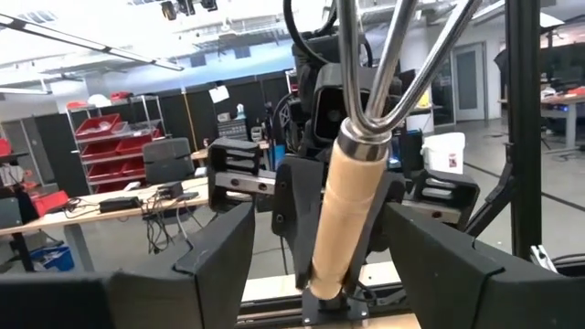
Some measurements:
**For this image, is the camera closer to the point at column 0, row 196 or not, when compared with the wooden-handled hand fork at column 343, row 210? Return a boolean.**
False

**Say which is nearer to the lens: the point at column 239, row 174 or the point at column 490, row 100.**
The point at column 239, row 174.

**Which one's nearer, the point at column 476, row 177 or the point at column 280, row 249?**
The point at column 280, row 249.

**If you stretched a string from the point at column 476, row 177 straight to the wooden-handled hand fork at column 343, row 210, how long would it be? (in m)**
Approximately 4.22 m.

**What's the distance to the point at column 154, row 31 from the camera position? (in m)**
Approximately 4.37 m.

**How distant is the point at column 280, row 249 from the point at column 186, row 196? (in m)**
Approximately 1.12 m.

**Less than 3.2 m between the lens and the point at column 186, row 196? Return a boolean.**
True

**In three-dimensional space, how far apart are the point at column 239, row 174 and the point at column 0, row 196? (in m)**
Approximately 2.55 m.

